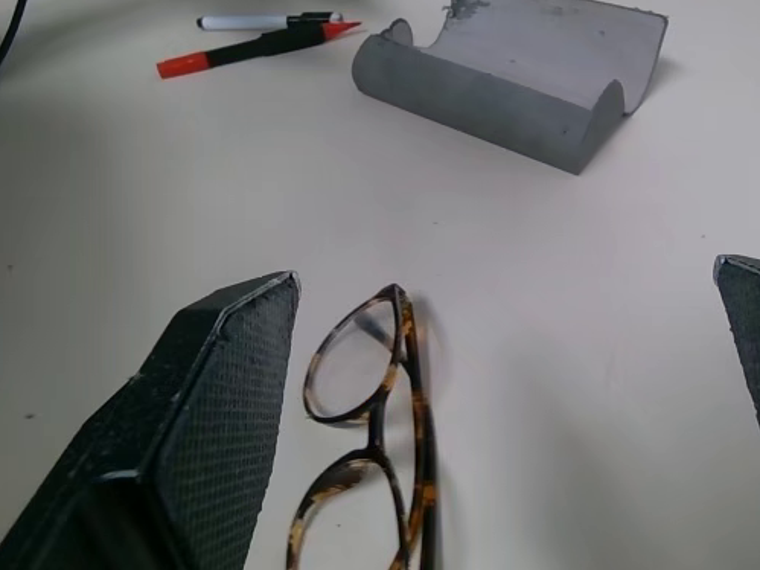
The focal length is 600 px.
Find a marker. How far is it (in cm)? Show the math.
Position in the image: (312, 32)
Endpoints: (158, 74), (359, 21)
Apparent span = √((359 - 158)² + (74 - 21)²) = 208 px
True span ≈ 14.1 cm
Depth = focal length × true span / apparent span = 600 × 14.1 / 208 = 40.7 cm
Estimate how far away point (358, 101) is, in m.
0.365
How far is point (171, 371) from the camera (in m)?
0.065
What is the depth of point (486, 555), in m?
0.174
